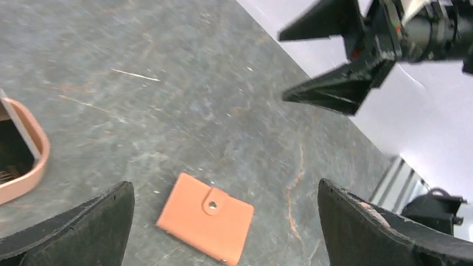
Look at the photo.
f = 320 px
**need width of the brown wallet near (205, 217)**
It's about 10.3cm across.

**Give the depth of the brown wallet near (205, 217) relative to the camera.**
Looks like 37.7cm.

